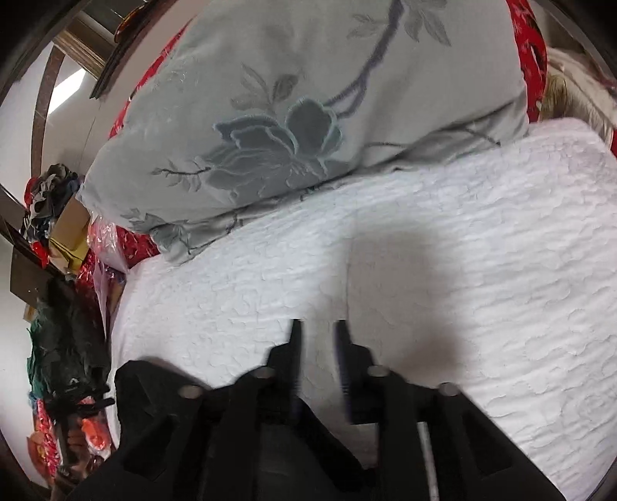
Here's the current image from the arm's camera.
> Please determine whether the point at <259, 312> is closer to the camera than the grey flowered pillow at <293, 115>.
No.
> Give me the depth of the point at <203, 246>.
The depth is 0.372 meters.
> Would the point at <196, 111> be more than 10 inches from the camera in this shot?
No.
